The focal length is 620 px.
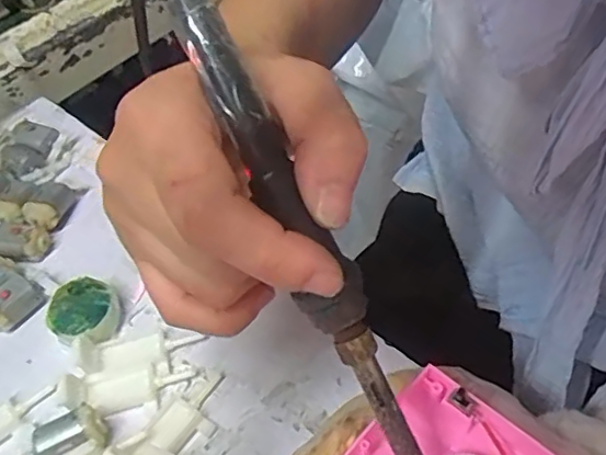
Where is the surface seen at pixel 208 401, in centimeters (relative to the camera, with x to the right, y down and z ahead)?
(-4.3, 7.9, 28.3)

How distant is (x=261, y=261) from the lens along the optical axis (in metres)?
0.175

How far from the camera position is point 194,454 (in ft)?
0.889

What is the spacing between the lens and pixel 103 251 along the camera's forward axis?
1.133 feet

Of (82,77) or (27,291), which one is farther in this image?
(82,77)

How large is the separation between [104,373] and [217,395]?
56 millimetres

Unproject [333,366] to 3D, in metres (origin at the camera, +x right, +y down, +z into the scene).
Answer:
(0.014, 0.064, 0.288)

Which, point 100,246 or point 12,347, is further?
point 100,246

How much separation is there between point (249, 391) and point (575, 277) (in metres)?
0.149

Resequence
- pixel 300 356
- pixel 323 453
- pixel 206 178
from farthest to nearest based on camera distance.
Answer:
pixel 300 356, pixel 323 453, pixel 206 178

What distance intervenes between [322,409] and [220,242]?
13.4 centimetres

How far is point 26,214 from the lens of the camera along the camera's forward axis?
1.140 ft

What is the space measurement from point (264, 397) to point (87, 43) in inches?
12.94

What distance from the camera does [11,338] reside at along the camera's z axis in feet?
1.042

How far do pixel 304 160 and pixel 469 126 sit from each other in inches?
4.61

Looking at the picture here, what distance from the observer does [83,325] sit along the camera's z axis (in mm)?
298

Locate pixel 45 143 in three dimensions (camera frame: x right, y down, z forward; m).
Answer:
(-0.161, -0.053, 0.390)

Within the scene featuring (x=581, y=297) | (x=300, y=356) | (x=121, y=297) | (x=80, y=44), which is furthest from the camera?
(x=80, y=44)

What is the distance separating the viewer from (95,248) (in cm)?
34.7

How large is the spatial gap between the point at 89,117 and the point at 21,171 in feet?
0.464

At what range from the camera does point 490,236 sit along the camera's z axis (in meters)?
0.337

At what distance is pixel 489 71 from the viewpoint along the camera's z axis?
9.82 inches

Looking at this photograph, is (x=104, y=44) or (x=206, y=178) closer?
(x=206, y=178)
